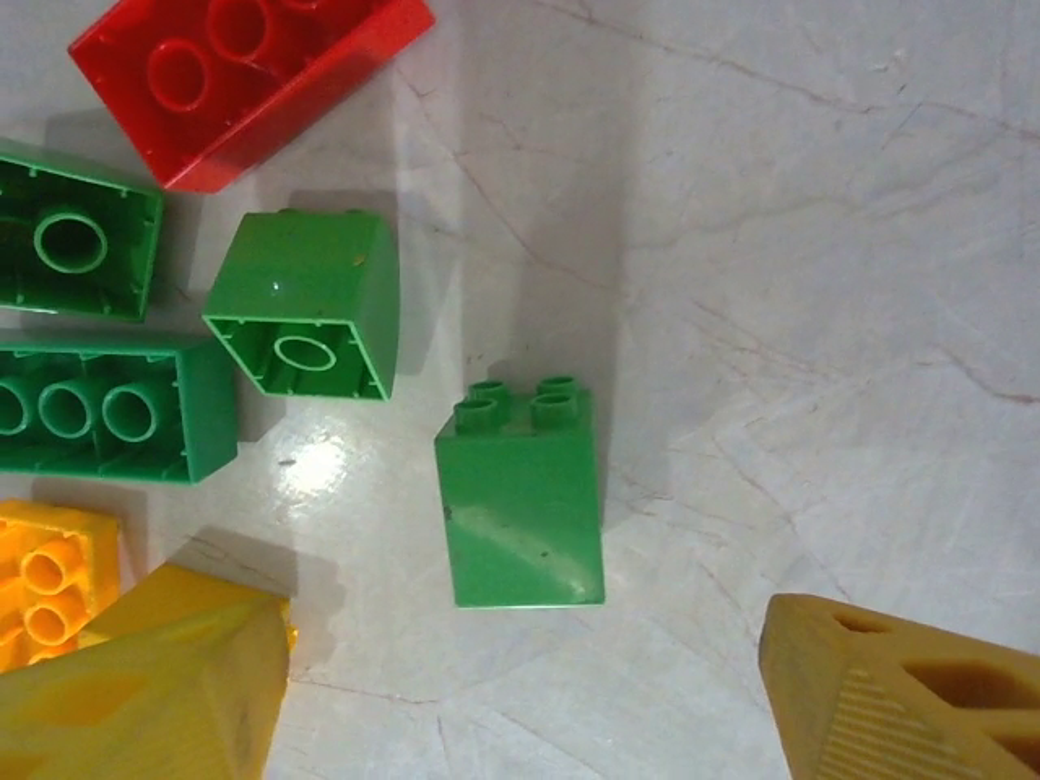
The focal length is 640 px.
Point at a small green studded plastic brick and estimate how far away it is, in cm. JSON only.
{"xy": [520, 512], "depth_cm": 12.7}
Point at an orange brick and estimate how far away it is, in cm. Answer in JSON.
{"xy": [57, 577], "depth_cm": 17.1}
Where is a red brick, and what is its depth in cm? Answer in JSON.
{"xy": [244, 73], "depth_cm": 12.4}
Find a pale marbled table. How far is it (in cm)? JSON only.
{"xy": [813, 244], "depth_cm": 13.8}
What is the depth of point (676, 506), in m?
0.157
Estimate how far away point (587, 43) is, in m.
0.134
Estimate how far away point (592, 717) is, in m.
0.175
